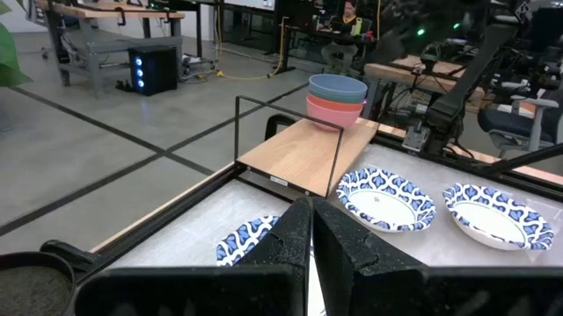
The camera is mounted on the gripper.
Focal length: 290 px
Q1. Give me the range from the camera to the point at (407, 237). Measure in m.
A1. 0.51 m.

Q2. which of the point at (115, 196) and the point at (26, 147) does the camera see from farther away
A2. The point at (26, 147).

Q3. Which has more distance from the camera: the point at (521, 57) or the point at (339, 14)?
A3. The point at (339, 14).

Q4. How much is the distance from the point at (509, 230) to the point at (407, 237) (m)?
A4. 0.23 m.

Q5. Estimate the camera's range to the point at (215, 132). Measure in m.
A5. 2.53 m.

